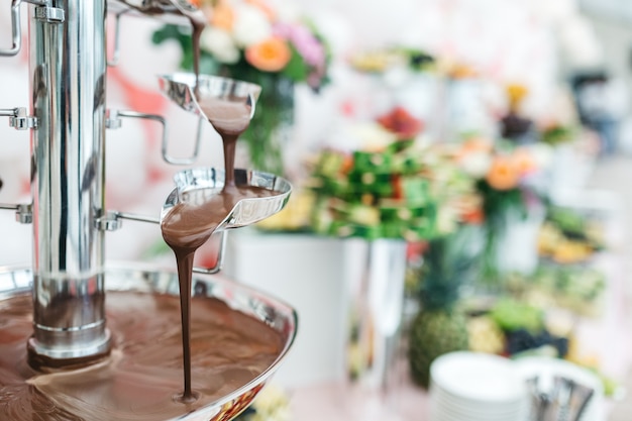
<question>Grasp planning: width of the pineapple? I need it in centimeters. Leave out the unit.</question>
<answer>10</answer>
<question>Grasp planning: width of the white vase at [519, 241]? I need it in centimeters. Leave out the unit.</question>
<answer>10</answer>
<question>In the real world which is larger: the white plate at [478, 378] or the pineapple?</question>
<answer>pineapple</answer>
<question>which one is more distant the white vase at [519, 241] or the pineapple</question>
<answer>white vase</answer>
